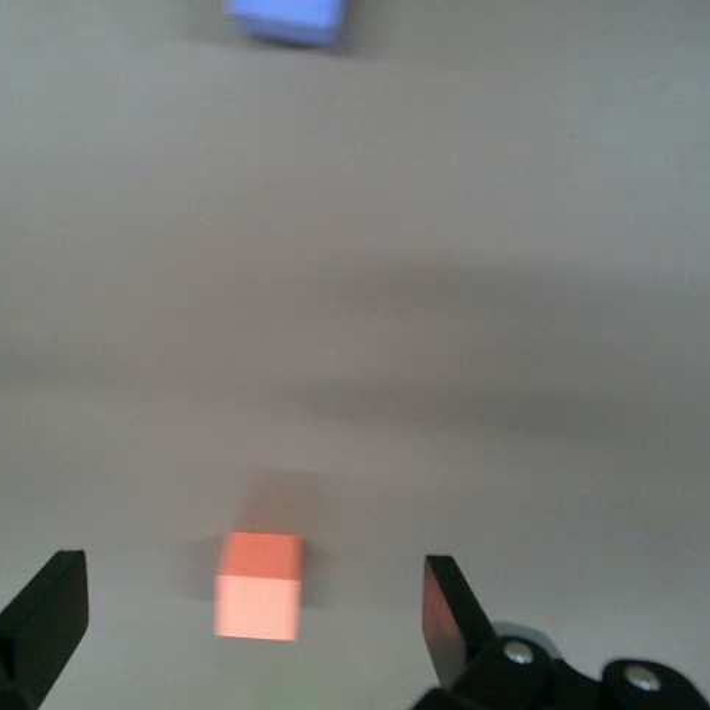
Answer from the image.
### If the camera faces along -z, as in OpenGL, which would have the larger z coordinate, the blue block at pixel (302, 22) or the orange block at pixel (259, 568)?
the blue block

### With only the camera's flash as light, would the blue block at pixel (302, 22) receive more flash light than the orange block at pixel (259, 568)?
yes

